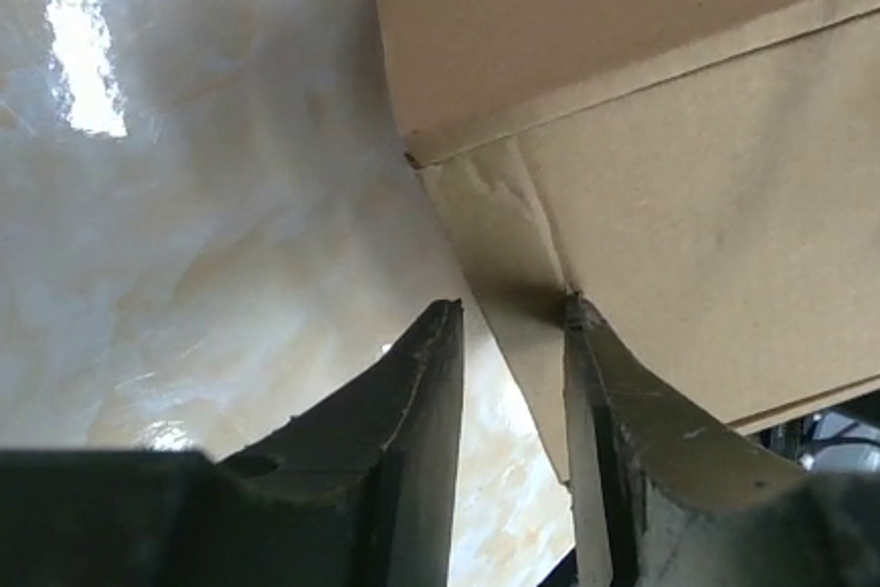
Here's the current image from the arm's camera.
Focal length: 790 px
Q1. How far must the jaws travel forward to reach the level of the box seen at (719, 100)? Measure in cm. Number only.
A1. 1.2

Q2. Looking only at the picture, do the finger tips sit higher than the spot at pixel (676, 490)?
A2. yes

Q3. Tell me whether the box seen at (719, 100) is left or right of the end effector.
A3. right

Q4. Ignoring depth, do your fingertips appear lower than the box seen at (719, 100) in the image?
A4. yes

